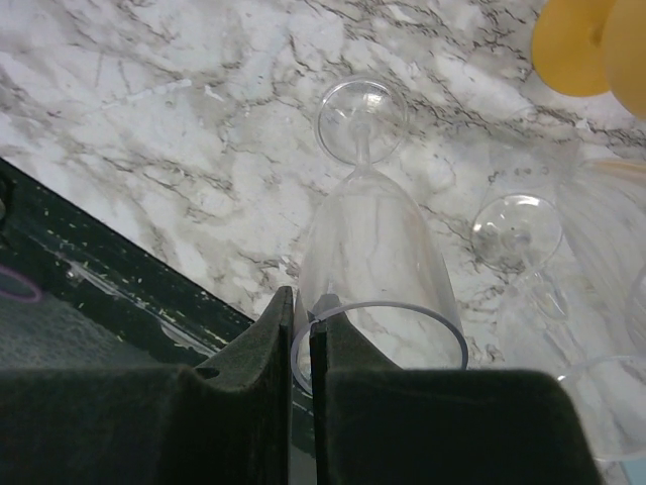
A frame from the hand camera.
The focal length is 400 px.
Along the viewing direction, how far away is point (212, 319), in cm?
Roughly 41.8 centimetres.

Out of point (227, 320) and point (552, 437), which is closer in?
Point (552, 437).

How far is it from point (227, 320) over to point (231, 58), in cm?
Roughly 25.1 centimetres.

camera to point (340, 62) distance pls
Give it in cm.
Roughly 28.6 centimetres.

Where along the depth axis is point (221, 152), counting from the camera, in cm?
Roughly 33.4 centimetres.

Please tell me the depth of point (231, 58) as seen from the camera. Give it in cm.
Roughly 30.0 centimetres.

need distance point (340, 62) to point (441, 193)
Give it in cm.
Roughly 12.5 centimetres.

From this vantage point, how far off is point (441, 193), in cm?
Roughly 31.2 centimetres.

